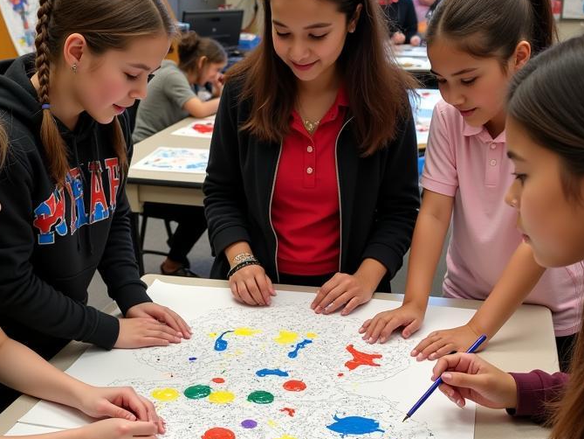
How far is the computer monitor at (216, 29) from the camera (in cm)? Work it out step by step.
Opposite edges: (181, 20), (243, 20)
True span: about 34.9 cm
Apparent span = 243 - 181 = 62 px
Focal length: about 820 px
Depth = focal length * true span / apparent span = 820 * 34.9 / 62 = 461.6 cm
